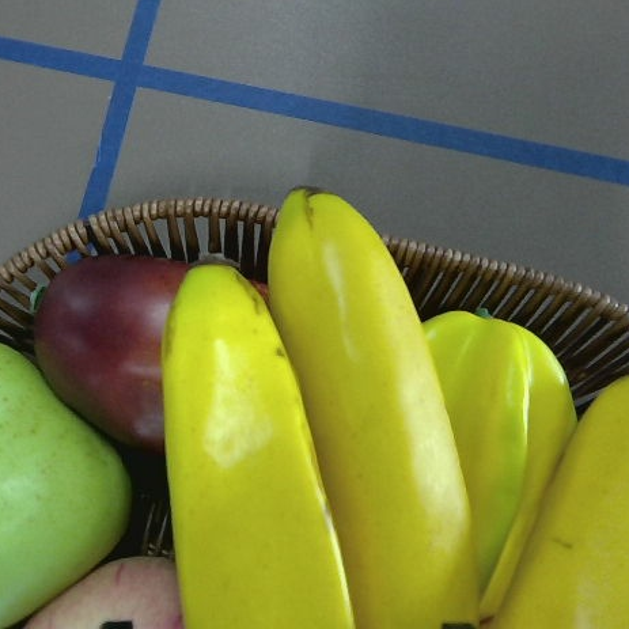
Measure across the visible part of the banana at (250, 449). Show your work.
True span ≈ 3.6 cm
Endpoints: (167, 461), (311, 442)
Apparent span = sqrt((311 - 167)^2 + (461 - 442)^2) = 145 px
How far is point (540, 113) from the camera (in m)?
0.261
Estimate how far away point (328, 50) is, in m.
0.270
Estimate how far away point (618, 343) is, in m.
0.212
